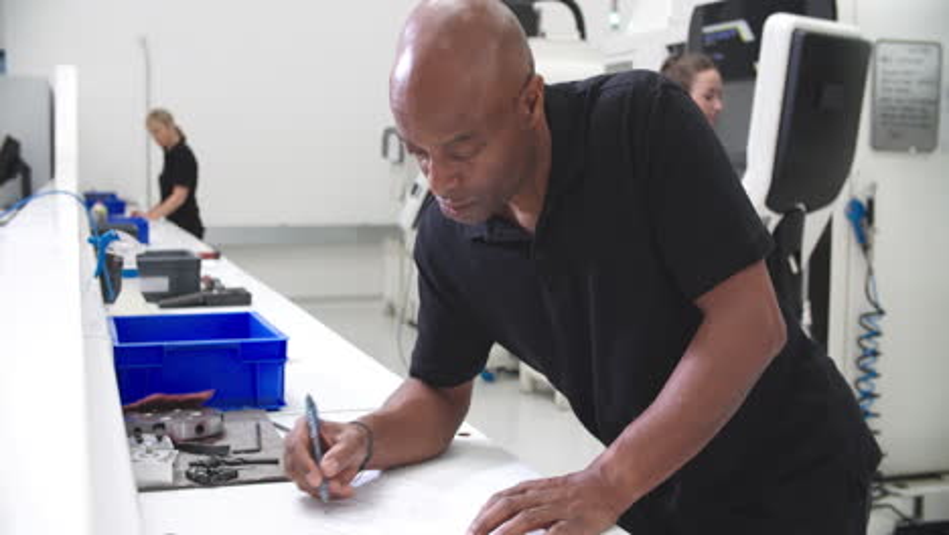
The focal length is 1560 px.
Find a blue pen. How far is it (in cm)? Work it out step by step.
Position in the image: (317, 440)
Edges: (309, 396), (325, 501)
Span in the image = √((325 − 309)² + (501 − 396)²) = 106 px
Physical span ≈ 14.4 cm
Depth = focal length × physical span ÷ span in the image = 1560 × 14.4 ÷ 106 = 211.9 cm
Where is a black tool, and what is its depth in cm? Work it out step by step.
Position in the image: (209, 298)
Edges: (159, 302), (252, 296)
Span in the image = √((252 − 159)² + (302 − 296)²) = 93 px
Physical span ≈ 19.7 cm
Depth = focal length × physical span ÷ span in the image = 1560 × 19.7 ÷ 93 = 330.5 cm
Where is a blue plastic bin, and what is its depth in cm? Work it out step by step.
Position in the image: (201, 357)
Edges: (114, 349), (282, 365)
Span in the image = √((282 − 114)² + (365 − 349)²) = 169 px
Physical span ≈ 26.7 cm
Depth = focal length × physical span ÷ span in the image = 1560 × 26.7 ÷ 169 = 246.5 cm
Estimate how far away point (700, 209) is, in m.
1.887
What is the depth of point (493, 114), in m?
1.856
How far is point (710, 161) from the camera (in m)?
1.901
